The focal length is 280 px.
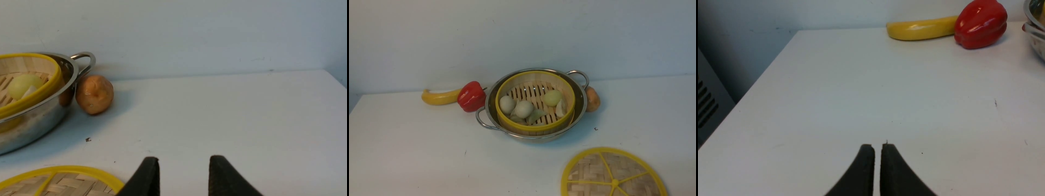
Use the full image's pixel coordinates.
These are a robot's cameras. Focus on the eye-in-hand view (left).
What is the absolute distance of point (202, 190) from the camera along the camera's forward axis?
0.329 meters

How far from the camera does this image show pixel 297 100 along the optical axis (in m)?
0.487

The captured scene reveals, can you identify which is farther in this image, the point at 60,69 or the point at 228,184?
the point at 60,69

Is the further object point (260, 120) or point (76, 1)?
point (76, 1)

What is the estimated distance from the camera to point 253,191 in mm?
85

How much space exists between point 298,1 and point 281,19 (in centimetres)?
4.1

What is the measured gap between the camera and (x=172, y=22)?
21.61 inches

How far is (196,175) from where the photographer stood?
0.350 metres

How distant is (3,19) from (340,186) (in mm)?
629

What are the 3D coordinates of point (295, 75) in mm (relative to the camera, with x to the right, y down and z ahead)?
(246, -45, 569)

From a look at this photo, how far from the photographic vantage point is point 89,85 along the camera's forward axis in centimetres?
46.7

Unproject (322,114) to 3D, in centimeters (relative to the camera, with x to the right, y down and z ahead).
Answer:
(23.8, 2.5, 44.8)

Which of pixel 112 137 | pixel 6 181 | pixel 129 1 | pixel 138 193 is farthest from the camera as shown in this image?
pixel 129 1

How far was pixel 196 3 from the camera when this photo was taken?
528 millimetres

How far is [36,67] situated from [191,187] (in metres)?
0.392

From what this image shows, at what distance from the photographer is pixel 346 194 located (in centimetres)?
31.0

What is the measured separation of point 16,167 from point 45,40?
0.289 metres
